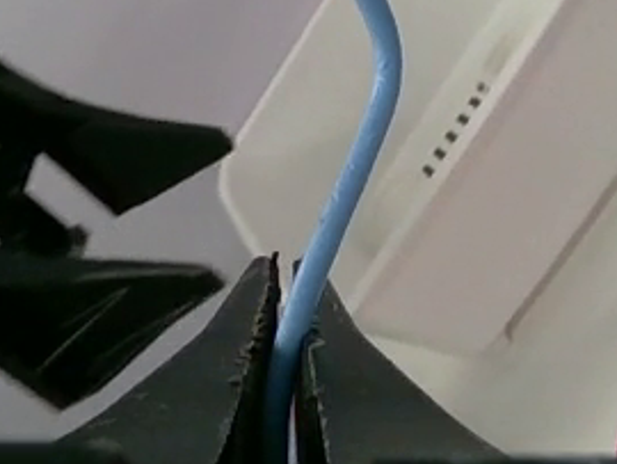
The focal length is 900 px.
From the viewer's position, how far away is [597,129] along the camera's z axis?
61.4 centimetres

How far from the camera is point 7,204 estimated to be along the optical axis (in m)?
0.393

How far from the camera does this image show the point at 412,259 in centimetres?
59.0

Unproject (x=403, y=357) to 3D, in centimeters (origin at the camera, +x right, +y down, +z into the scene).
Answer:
(8.1, 10.7, 78.4)

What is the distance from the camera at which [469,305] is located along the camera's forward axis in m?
0.651

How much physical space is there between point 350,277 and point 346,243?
0.176 feet

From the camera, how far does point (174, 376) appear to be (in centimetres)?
9.7

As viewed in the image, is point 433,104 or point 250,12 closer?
point 250,12

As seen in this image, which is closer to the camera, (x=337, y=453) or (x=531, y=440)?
(x=337, y=453)

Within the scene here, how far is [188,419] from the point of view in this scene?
0.085 meters

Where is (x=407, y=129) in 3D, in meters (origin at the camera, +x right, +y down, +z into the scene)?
(0.094, -0.098, 0.843)

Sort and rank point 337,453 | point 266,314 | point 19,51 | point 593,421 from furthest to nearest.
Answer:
point 19,51 > point 593,421 > point 266,314 > point 337,453

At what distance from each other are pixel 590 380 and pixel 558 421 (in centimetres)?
3.7

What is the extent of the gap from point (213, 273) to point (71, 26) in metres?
0.440

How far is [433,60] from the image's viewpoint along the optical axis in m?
0.821

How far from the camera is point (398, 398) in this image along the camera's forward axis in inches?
3.61

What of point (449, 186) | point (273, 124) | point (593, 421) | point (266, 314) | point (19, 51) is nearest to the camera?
point (266, 314)

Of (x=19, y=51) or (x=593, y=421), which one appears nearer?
(x=593, y=421)

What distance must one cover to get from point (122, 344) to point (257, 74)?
1.560ft

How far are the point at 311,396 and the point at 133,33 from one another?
68.3 cm

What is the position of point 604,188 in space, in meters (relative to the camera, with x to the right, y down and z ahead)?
(0.216, -0.032, 0.654)

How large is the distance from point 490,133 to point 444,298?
0.132m

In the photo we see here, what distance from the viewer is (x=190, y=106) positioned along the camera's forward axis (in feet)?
2.578
